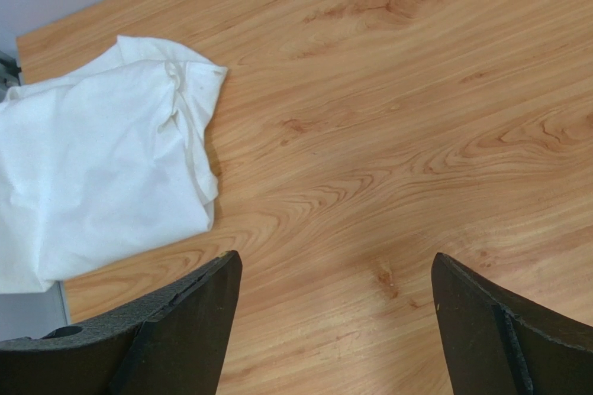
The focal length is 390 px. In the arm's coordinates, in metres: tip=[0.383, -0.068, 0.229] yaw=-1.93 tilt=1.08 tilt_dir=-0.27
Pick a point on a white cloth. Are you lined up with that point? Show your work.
White cloth: at (81, 161)
Spot straight below the gripper: (375, 283)
Offset right in the image ≈ -0.297 m
Offset up in the image ≈ 0.118 m
Image right, in the arm's axes = (cos(yaw), sin(yaw)) = (cos(-1.93), sin(-1.93)) = (-0.352, -0.936)
Image up, in the arm's axes = (-sin(yaw), cos(yaw)) = (0.936, -0.352)
Move = offset right × image right + offset up × image up = -0.297 × (-0.352, -0.936) + 0.118 × (0.936, -0.352) = (0.215, 0.236) m
Goal = tip + move = (0.383, -0.068) + (0.215, 0.236) = (0.598, 0.168) m
Distance to move = √(0.215² + 0.236²) = 0.319 m
Lined up (within 0.02 m)? 0.319 ≥ 0.02, so no
